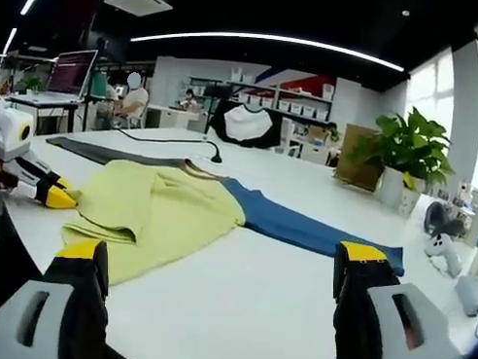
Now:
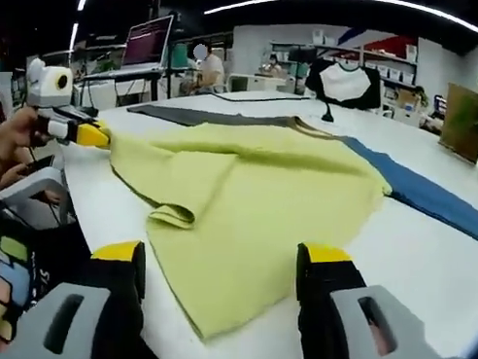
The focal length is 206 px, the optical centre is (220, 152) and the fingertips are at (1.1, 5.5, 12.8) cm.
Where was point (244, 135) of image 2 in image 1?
[141, 173]
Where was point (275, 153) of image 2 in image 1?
[161, 189]
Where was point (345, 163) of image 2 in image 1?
[212, 200]
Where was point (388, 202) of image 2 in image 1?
[238, 231]
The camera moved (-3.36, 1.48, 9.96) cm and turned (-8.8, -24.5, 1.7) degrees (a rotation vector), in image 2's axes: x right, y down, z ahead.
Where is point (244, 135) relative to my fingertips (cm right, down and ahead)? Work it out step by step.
In image 1: (141, 173)
Lens distortion: too large to triangulate
Depth: about 33.3 cm
Right of the camera = (x - centre x) * depth / focal length = (244 - 220) * 33.3 / 206 = 3.9 cm
Down from the camera = (y - centre y) * depth / focal length = (135 - 152) * 33.3 / 206 = -2.7 cm
From the fingertips = (right, down, depth) - fingertips = (3.9, -2.7, 33.3) - (1.1, 5.5, 12.8) = (2.8, -8.2, 20.5) cm
Would closing now pinch that exact spot? no
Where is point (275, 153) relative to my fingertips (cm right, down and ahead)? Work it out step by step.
In image 1: (161, 189)
Lens distortion: too large to triangulate
Depth: about 25.7 cm
Right of the camera = (x - centre x) * depth / focal length = (275 - 220) * 25.7 / 206 = 6.9 cm
Down from the camera = (y - centre y) * depth / focal length = (153 - 152) * 25.7 / 206 = 0.1 cm
From the fingertips = (right, down, depth) - fingertips = (6.9, 0.1, 25.7) - (1.1, 5.5, 12.8) = (5.8, -5.4, 12.9) cm
Would closing now pinch that exact spot? no
